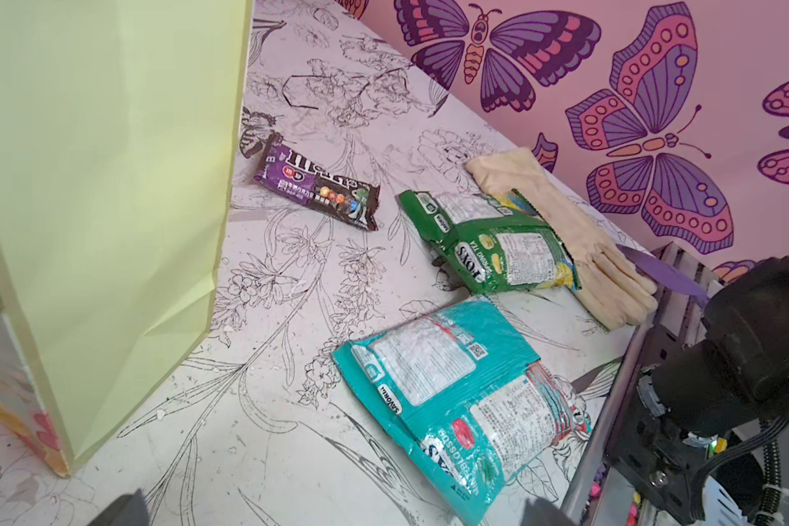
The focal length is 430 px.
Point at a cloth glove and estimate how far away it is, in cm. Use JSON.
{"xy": [615, 294], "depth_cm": 45.8}
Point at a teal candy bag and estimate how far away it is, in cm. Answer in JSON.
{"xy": [451, 378], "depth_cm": 29.4}
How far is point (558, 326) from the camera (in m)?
0.415
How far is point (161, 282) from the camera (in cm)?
19.2
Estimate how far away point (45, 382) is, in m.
0.152
